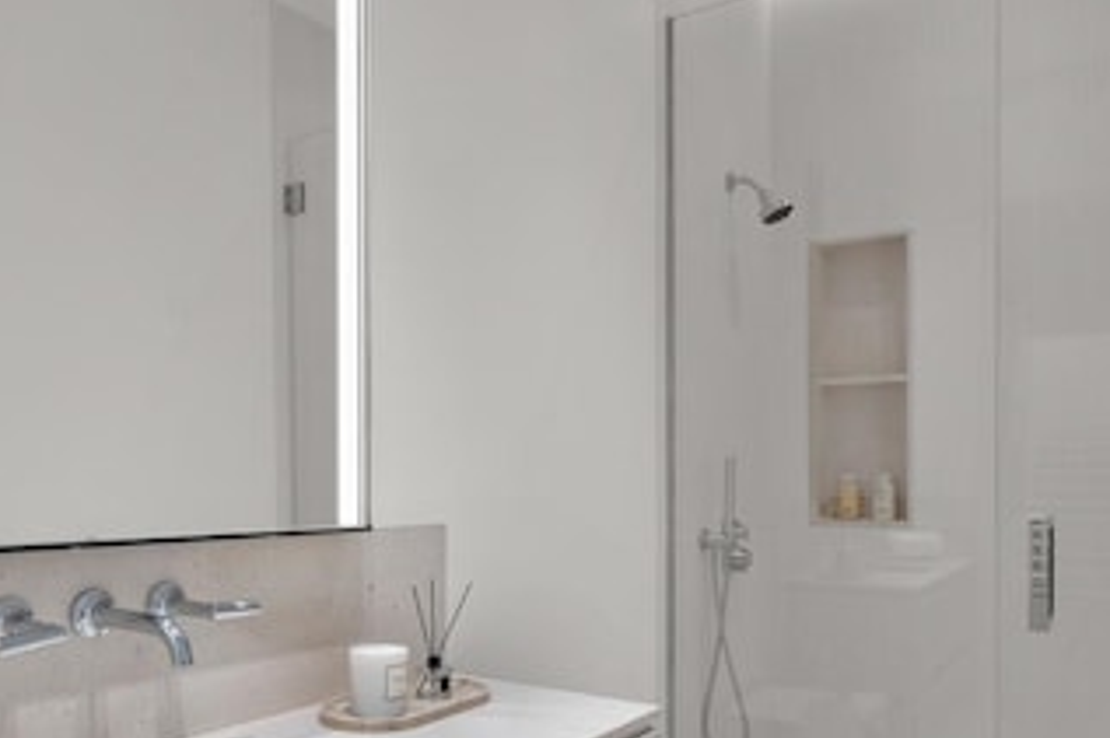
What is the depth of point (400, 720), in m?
1.317
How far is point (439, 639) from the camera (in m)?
1.617
